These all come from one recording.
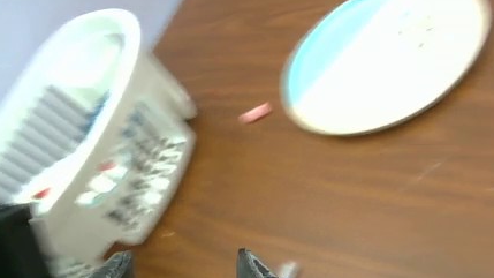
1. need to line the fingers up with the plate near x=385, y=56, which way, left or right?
right
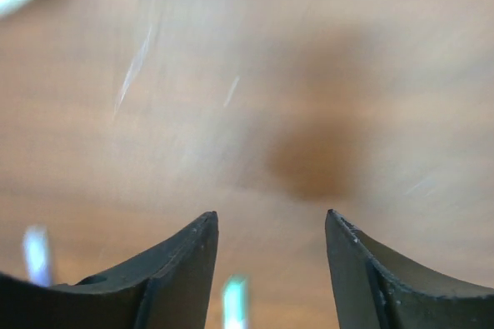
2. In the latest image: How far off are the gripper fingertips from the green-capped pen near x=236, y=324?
0.119 m
